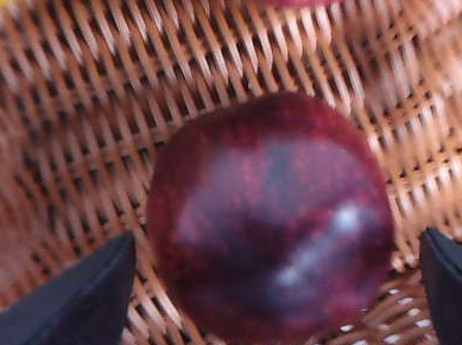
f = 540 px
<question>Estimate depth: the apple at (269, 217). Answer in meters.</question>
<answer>Approximately 0.111 meters.</answer>
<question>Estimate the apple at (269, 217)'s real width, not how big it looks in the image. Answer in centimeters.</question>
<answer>Best guess: 5.5 centimeters.</answer>
